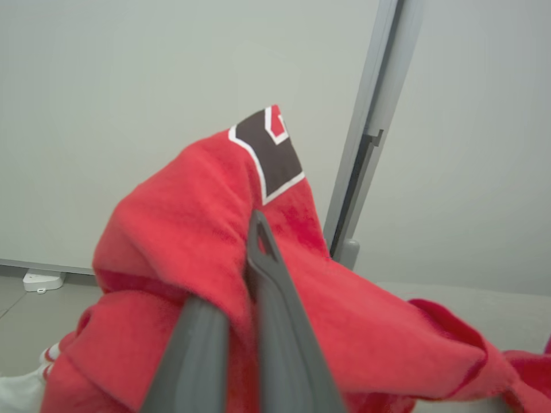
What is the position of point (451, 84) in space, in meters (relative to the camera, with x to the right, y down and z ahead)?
(0.323, -0.224, 0.535)

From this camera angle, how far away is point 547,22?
49.1 centimetres

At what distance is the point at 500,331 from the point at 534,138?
0.467 metres

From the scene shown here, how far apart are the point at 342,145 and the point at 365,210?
16.6 cm

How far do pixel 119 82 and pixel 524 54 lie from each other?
0.737 m

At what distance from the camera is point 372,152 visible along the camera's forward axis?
1.941 feet

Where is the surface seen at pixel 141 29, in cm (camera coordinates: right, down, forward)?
(-23.3, -30.9, 45.7)

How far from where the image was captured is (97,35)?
17.86 inches

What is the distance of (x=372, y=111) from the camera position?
561 millimetres

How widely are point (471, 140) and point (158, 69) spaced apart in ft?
2.043

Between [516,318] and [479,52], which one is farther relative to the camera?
[479,52]

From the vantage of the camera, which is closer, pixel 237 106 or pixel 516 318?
pixel 516 318

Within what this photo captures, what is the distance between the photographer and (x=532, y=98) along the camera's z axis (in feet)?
1.811

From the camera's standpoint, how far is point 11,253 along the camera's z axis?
0.647 m

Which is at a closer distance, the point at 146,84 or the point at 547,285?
the point at 146,84

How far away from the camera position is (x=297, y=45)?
0.490m

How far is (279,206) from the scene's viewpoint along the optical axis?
0.403 feet

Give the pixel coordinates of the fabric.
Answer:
(179, 241)
